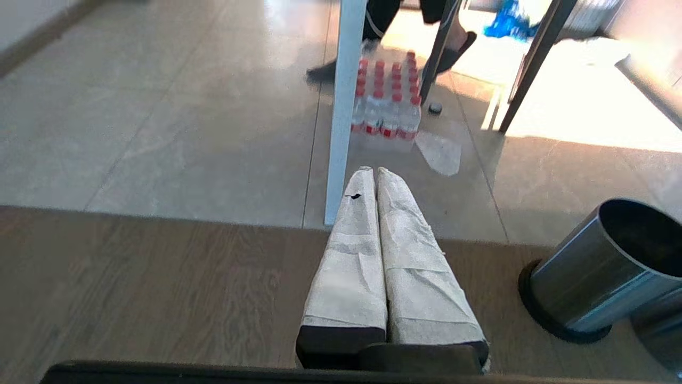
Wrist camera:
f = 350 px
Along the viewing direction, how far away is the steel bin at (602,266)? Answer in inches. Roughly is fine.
Roughly 27 in.

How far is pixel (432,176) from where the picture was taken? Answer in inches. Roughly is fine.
Roughly 46 in.

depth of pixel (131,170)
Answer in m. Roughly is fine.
Roughly 1.06 m.

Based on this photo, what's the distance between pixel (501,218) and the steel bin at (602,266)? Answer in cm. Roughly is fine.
Roughly 40 cm.

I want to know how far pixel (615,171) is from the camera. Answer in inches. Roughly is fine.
Roughly 51 in.

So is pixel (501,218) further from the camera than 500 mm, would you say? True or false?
True.

